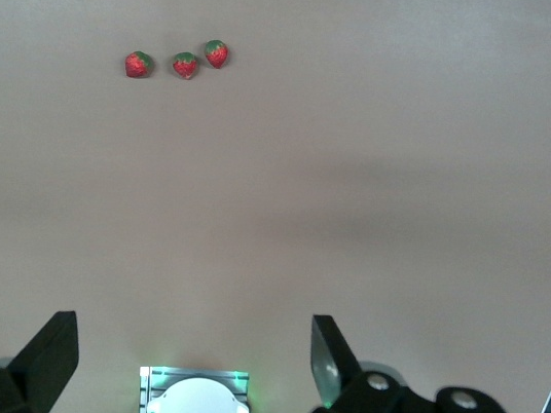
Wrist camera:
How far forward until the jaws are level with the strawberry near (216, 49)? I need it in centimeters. 39.7 centimeters
